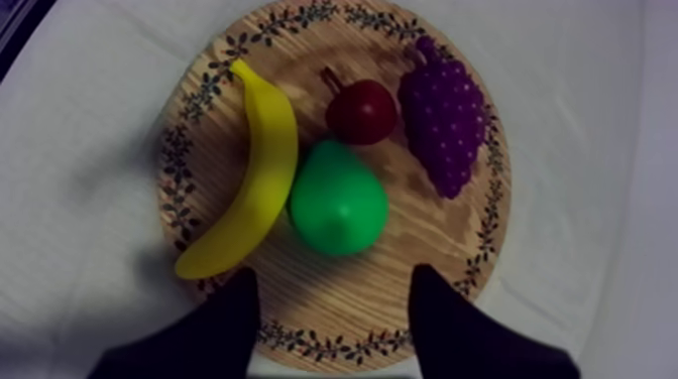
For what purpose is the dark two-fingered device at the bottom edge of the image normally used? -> It is normally used to grasp and hold objects.
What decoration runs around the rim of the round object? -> A border of dark leafy vines
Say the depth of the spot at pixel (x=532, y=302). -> Maybe 38.2 cm.
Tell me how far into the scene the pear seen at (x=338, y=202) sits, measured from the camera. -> About 24.1 cm.
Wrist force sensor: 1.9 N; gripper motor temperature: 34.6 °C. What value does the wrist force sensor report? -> 1.9 N
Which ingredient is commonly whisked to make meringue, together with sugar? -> Egg whites
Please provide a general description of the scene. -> A round wooden board with a decorated border rests on a pale surface, viewed from above. It holds a yellow banana, a green pear, a small red fruit with a stem and a bunch of purple grapes, all of which look artificial. Two dark gripper fingers extend into view from the bottom edge.
